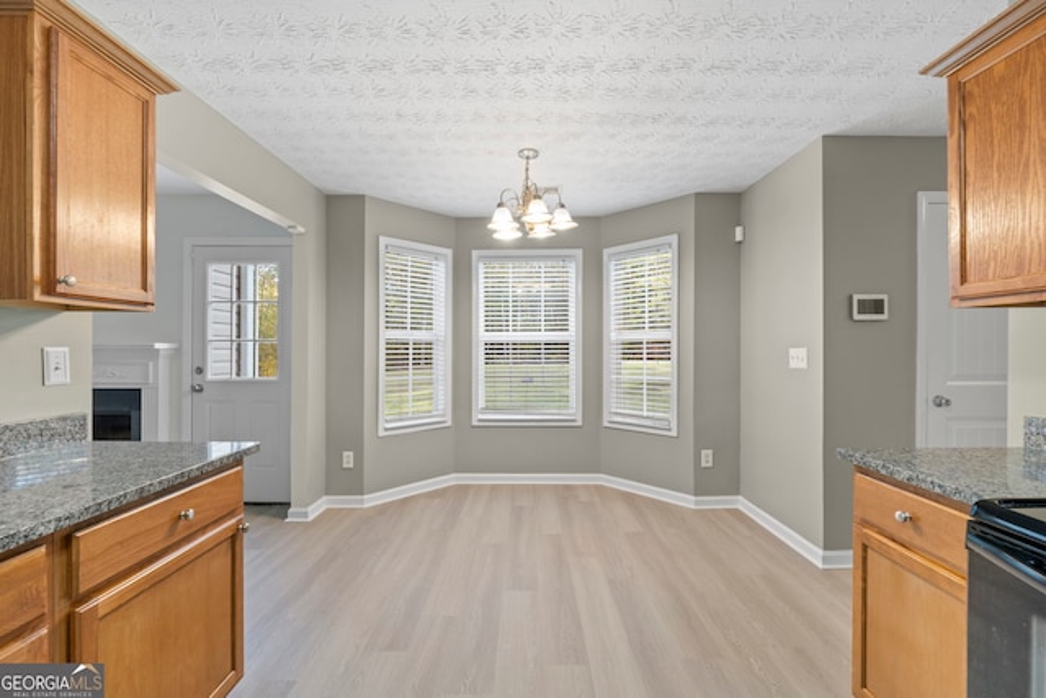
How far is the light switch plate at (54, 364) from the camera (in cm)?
197.6
